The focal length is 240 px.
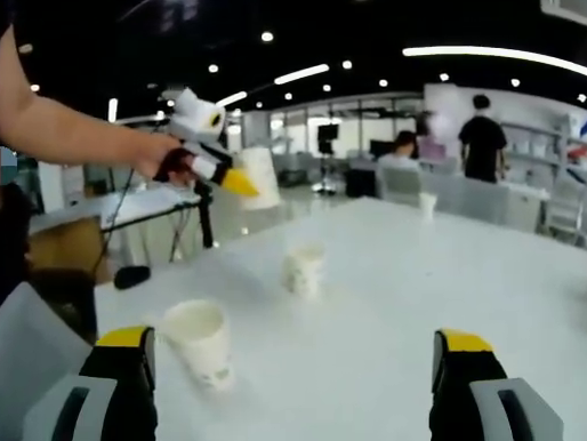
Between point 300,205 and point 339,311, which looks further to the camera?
point 300,205

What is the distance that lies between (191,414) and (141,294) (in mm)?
318

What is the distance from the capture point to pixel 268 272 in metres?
0.521

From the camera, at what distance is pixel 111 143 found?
10.67 inches

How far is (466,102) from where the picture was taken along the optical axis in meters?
3.345

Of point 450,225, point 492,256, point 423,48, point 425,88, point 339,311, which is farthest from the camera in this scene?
point 425,88

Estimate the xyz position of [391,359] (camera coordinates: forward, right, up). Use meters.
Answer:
(0.268, 0.132, -0.186)

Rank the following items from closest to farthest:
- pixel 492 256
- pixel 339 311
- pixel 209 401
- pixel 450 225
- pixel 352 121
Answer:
pixel 209 401 < pixel 339 311 < pixel 492 256 < pixel 450 225 < pixel 352 121

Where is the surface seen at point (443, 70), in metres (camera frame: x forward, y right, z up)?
(3.275, 2.857, 2.877)

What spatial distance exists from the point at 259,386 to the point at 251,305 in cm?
17.7

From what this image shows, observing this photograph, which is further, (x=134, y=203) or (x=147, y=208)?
(x=134, y=203)

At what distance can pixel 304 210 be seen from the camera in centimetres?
401.9

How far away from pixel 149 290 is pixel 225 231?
9.567 feet

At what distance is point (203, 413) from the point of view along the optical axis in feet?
0.638

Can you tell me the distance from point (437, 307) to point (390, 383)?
0.634 ft

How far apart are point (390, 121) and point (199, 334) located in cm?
585.6

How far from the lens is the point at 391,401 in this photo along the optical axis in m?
0.203

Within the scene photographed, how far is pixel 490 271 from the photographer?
0.440 meters

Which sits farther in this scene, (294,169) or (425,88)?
(294,169)

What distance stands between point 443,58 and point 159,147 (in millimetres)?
4808

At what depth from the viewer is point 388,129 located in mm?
5078

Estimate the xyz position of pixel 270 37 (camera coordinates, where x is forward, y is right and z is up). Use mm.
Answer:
(2547, -307, 2463)

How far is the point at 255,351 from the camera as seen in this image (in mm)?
300
